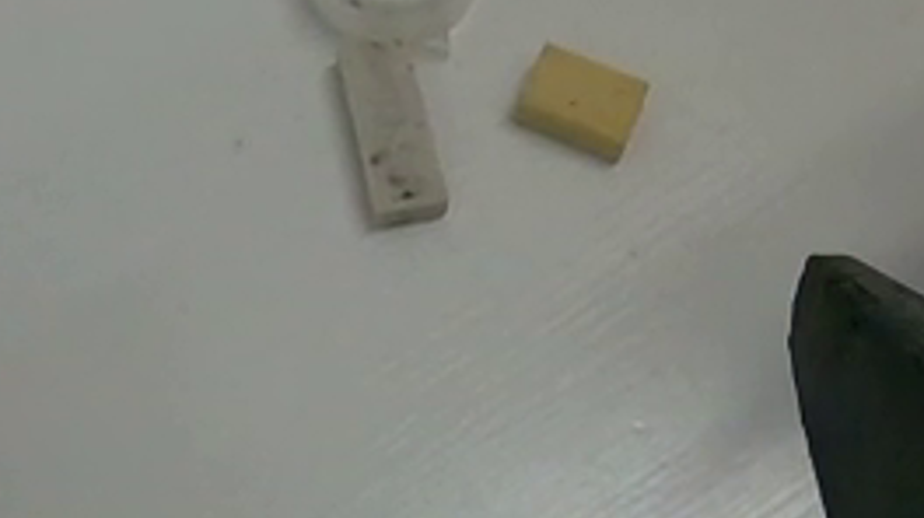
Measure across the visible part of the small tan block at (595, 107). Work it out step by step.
Physical size ≈ 3.3 cm
Edge pixels: (525, 79), (635, 124)
Apparent size = sqrt((635 - 525)^2 + (124 - 79)^2) = 119 px
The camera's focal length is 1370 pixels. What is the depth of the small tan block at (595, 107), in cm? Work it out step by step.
Distance from the camera = focal length * physical size / apparent size = 1370 * 3.3 / 119 = 38.0 cm
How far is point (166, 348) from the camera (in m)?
0.35
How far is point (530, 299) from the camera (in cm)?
36.4
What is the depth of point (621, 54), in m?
0.40
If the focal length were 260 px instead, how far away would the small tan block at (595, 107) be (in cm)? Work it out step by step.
Distance from the camera = focal length * physical size / apparent size = 260 * 3.3 / 119 = 7.2 cm
